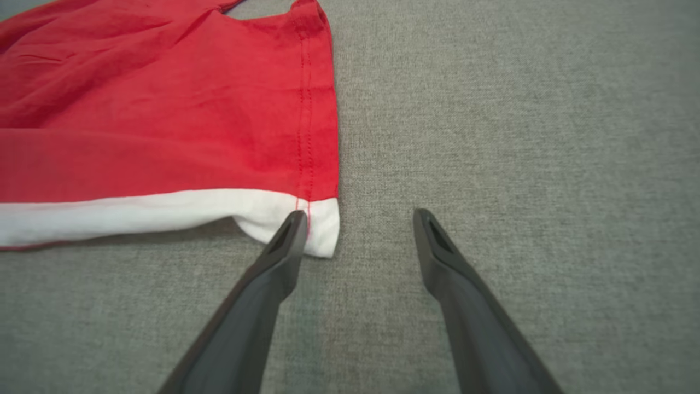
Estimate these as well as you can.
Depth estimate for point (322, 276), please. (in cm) Roughly 10.0 cm.
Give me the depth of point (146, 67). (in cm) The depth is 16.7 cm.
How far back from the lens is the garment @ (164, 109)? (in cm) The camera is 14.6 cm from the garment @ (164, 109).
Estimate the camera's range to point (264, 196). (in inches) Roughly 4.4 in from the viewpoint.
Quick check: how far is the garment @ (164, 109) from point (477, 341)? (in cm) 17.7 cm or so.
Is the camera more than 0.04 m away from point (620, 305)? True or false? true
